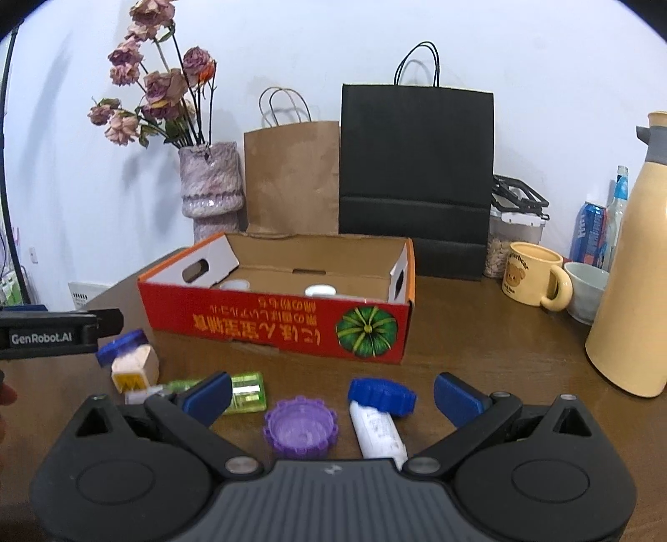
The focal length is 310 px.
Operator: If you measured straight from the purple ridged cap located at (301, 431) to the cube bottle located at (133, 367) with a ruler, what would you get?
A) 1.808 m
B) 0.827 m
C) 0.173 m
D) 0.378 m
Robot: C) 0.173 m
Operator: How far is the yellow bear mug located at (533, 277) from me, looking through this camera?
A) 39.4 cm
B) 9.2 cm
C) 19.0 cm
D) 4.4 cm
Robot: A) 39.4 cm
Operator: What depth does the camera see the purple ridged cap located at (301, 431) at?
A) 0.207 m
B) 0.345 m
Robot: A) 0.207 m
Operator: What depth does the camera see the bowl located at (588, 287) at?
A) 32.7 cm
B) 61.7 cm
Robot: A) 32.7 cm
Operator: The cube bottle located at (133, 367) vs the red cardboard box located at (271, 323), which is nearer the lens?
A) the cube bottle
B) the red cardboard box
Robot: A) the cube bottle
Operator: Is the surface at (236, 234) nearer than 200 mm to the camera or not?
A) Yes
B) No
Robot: B) No
